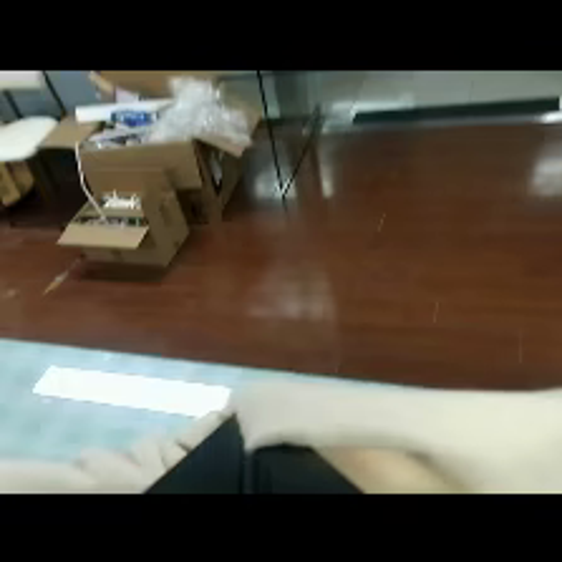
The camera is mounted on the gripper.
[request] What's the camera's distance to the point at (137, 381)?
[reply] 87.6cm
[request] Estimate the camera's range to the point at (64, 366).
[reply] 92.8cm
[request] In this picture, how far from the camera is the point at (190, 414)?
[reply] 81.0cm
